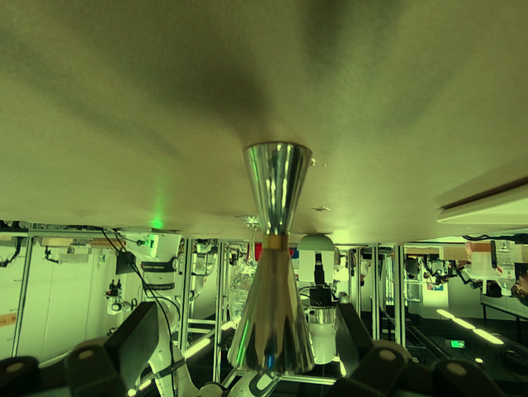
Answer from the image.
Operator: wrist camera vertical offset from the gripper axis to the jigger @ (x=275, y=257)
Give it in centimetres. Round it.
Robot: 3 up
